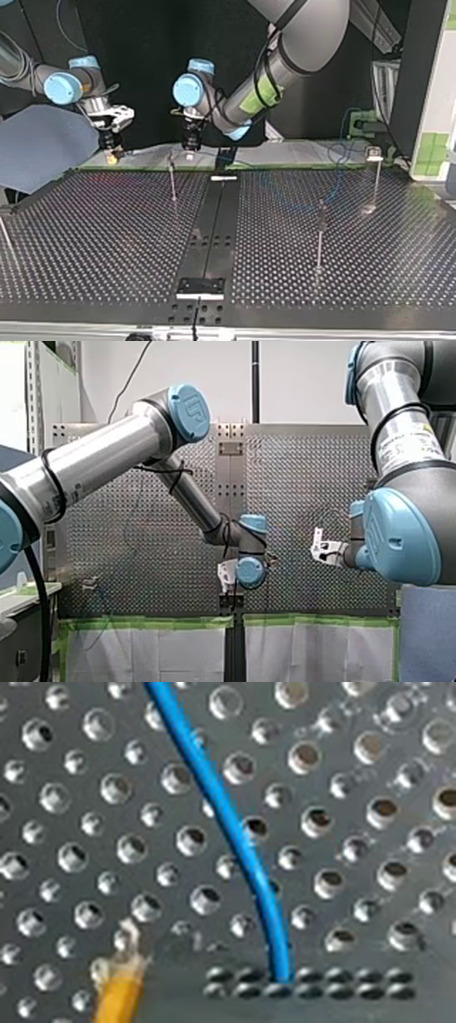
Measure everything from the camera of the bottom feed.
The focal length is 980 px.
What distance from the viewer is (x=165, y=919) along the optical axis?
12.51 inches

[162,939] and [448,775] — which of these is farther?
[162,939]

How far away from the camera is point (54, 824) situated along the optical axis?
1.033 ft

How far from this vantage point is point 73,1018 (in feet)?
1.10

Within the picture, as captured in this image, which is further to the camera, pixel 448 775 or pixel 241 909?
pixel 241 909

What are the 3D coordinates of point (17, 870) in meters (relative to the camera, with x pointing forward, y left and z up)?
(0.326, 0.068, -0.006)

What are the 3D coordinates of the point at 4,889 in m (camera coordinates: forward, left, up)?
(0.326, 0.072, -0.012)

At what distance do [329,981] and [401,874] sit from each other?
18.9cm

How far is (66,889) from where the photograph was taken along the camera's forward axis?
322 mm

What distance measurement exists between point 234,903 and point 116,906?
3.9 cm

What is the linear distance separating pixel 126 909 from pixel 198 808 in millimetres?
43

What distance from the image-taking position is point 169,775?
0.30m

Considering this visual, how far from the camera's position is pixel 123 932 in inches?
12.70

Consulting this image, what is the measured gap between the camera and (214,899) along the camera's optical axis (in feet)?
1.03

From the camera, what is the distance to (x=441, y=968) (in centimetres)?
11.8

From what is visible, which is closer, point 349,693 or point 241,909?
point 349,693

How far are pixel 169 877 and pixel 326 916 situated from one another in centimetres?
5.2

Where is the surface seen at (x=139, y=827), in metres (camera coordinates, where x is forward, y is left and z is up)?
(0.309, 0.027, 0.008)

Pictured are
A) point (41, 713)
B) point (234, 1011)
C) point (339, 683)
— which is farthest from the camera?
point (41, 713)

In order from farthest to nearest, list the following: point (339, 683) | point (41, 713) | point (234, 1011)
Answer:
point (41, 713) → point (339, 683) → point (234, 1011)

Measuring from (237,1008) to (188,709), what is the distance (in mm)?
191

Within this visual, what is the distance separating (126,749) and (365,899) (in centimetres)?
8.6

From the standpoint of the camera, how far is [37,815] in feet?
1.03
